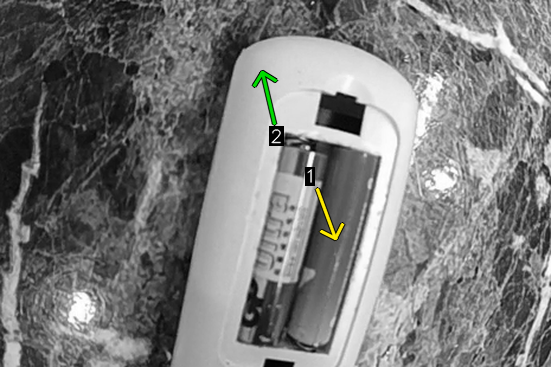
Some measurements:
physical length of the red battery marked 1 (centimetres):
4.2
